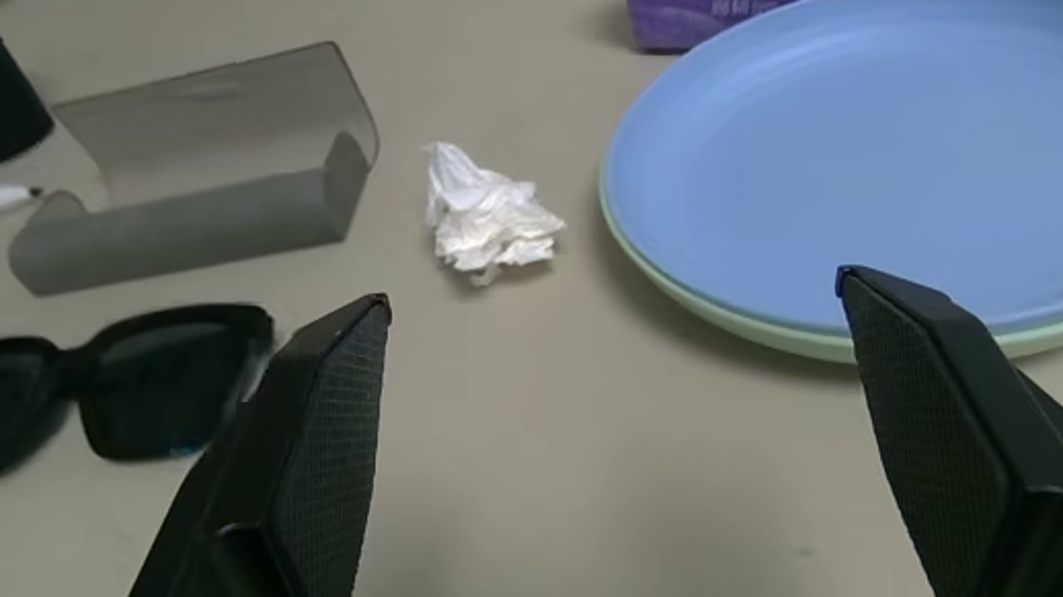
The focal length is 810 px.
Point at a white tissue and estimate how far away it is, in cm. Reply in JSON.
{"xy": [489, 220], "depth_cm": 29.2}
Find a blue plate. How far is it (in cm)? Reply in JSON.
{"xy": [1000, 142], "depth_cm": 28.2}
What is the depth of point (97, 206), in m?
0.39
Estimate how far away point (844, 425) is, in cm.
22.5
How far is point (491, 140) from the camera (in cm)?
37.1
